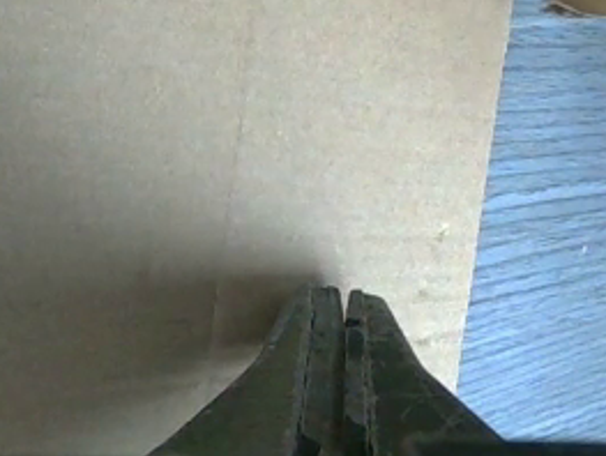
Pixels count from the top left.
The range from the camera to the spot at (561, 210) is 19 centimetres.
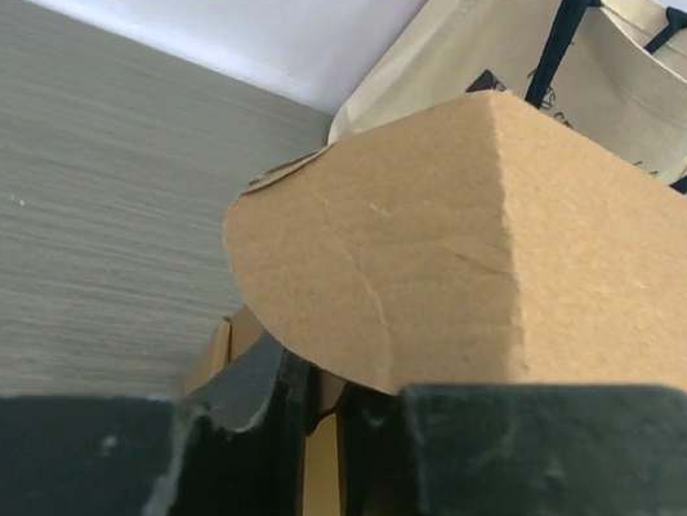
The range from the camera to the spot at (80, 168) is 33 centimetres.
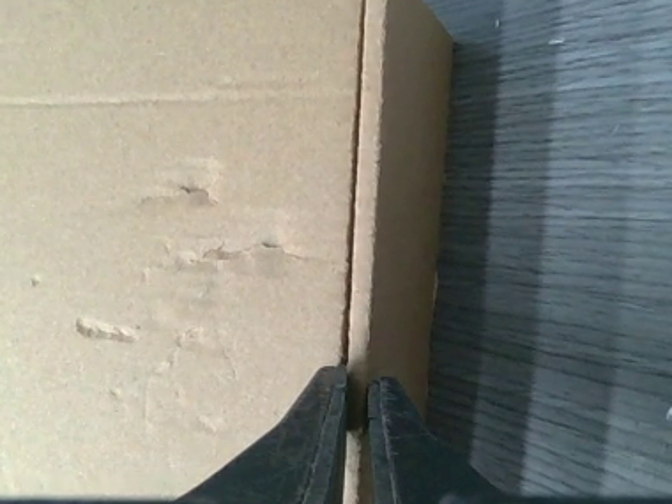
The range from the camera to the spot at (372, 328) is 15 centimetres.
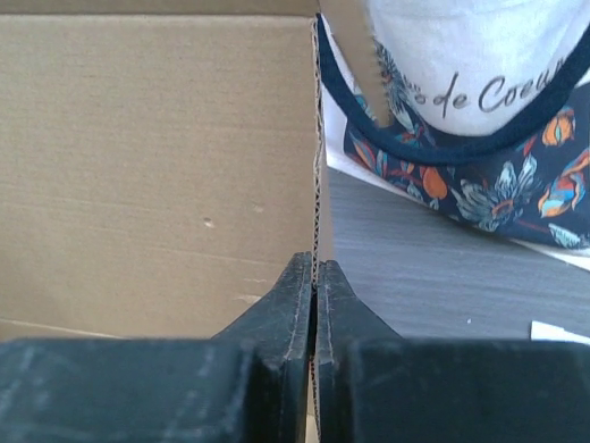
The range from the camera to the spot at (579, 203) is 31 centimetres.
